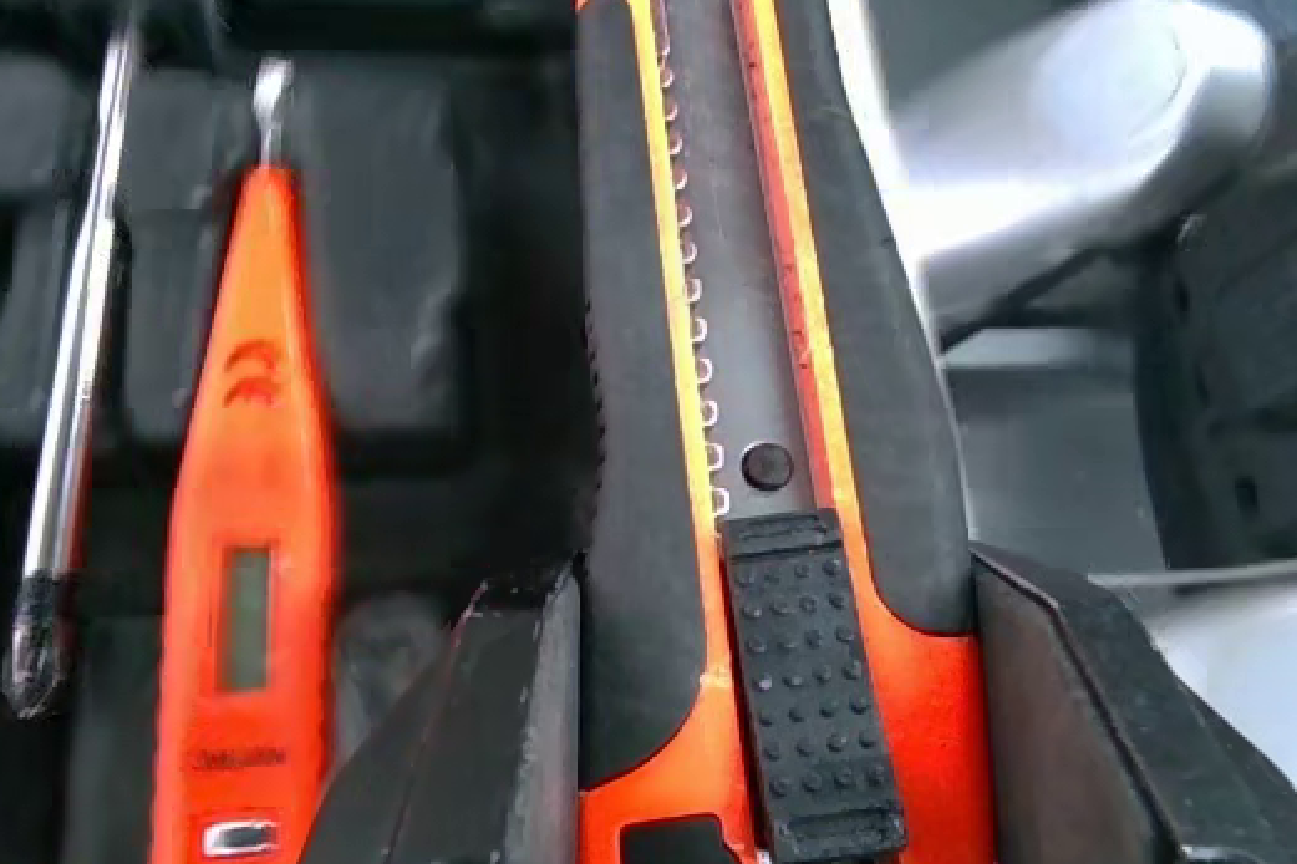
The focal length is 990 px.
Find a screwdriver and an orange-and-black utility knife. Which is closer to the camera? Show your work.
Screwdriver: at (250, 578), depth ≈ 10.7 cm
Orange-and-black utility knife: at (785, 832), depth ≈ 8.4 cm
Compare the depths: 8.4 < 10.7
Closer: orange-and-black utility knife
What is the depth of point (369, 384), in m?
0.118
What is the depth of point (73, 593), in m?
0.109
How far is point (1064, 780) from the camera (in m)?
0.072
